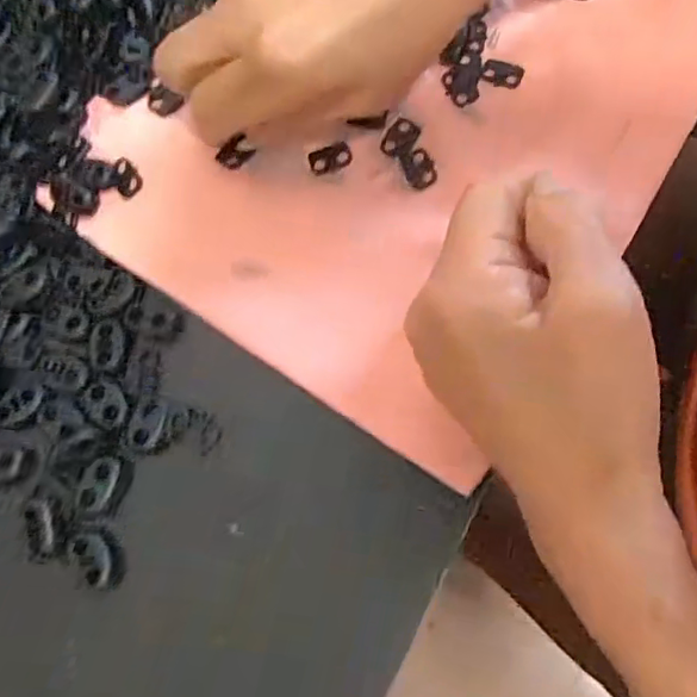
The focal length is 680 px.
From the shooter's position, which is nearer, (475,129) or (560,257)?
(560,257)

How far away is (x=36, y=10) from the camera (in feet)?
0.982

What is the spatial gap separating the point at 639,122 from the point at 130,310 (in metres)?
0.221

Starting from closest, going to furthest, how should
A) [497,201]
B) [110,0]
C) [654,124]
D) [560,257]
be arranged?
[560,257] < [497,201] < [654,124] < [110,0]

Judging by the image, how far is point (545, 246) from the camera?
0.617 ft

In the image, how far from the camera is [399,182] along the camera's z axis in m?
0.278

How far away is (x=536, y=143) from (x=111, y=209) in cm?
18.2

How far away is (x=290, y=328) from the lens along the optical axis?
0.894 feet

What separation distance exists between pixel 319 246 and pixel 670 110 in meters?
0.157

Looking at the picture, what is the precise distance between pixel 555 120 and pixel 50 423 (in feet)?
0.760

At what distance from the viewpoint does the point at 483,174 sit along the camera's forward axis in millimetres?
269

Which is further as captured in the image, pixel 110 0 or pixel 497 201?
pixel 110 0

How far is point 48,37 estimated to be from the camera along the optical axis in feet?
0.983

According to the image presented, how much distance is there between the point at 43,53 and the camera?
11.81 inches

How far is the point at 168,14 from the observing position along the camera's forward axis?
306mm

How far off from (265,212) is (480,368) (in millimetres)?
135

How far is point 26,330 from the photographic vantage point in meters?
0.287

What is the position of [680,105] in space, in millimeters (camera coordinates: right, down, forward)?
(138, -100, 257)

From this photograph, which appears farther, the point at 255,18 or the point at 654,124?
the point at 654,124

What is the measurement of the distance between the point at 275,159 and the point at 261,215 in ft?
0.085

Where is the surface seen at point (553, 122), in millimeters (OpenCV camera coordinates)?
(86, -95, 269)

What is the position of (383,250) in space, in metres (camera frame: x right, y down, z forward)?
(0.014, -0.040, 0.275)

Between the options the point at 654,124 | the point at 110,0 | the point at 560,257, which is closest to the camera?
the point at 560,257
